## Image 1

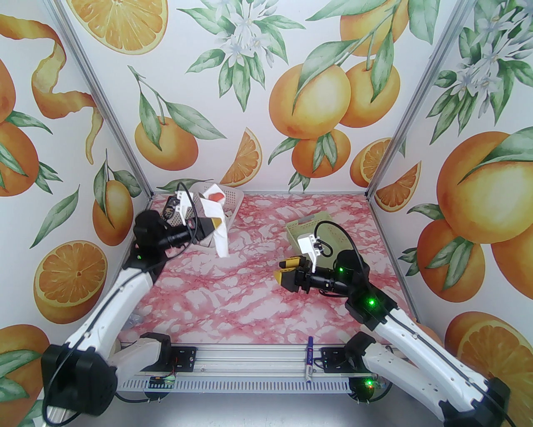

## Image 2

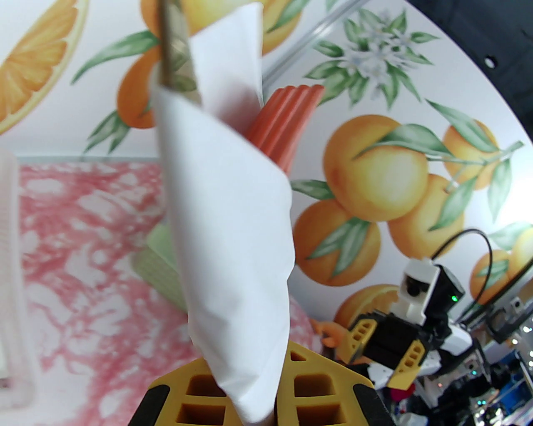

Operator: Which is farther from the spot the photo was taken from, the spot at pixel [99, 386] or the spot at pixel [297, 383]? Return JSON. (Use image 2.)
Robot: {"answer": "spot at pixel [99, 386]"}
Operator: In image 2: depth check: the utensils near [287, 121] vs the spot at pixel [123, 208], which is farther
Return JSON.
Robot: {"answer": "spot at pixel [123, 208]"}
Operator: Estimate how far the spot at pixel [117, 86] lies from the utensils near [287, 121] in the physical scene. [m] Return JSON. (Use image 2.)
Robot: {"answer_m": 0.545}
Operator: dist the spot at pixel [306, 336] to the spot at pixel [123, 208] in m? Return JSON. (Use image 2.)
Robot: {"answer_m": 0.573}
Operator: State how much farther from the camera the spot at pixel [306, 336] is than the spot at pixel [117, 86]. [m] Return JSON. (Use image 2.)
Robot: {"answer_m": 0.254}
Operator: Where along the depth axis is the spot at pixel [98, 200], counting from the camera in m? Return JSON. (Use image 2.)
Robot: {"answer_m": 0.494}
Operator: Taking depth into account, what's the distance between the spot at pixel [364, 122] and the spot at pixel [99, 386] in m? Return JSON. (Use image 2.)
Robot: {"answer_m": 0.845}
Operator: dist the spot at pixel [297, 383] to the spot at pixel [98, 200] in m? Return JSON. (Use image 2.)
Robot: {"answer_m": 0.545}
